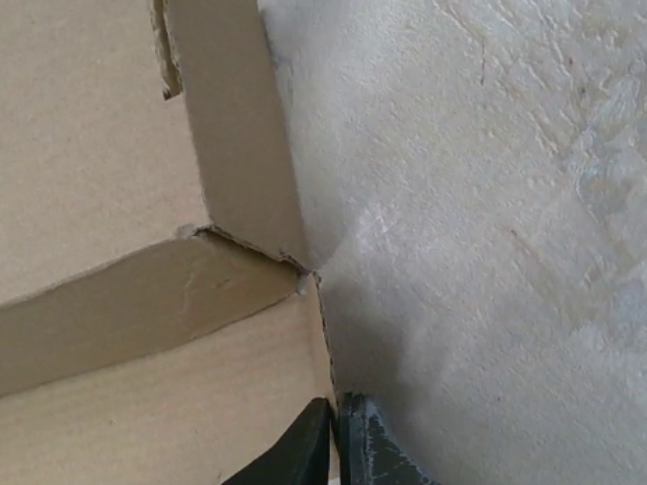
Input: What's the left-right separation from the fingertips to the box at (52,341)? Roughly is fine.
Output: Left 75 millimeters
